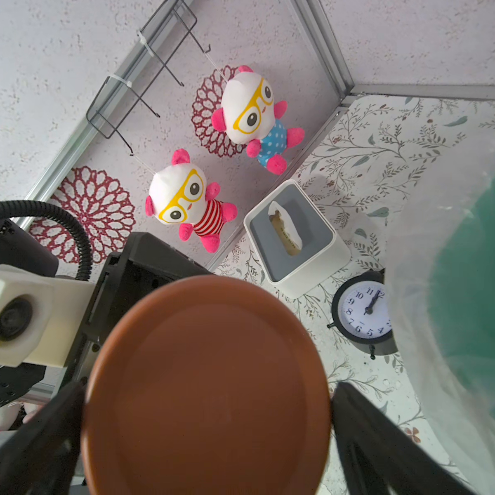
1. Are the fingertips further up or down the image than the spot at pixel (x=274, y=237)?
Down.
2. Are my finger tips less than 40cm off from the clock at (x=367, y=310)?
Yes.
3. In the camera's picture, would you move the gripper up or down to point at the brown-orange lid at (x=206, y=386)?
Up.
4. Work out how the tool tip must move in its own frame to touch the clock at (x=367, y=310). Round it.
20cm right, 14cm down, 22cm forward.
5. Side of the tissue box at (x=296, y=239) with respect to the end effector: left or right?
Right.
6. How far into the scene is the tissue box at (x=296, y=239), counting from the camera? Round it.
45cm.
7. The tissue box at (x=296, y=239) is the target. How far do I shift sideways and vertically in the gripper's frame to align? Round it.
14cm right, 11cm down.
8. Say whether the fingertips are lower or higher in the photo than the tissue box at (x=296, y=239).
Lower.
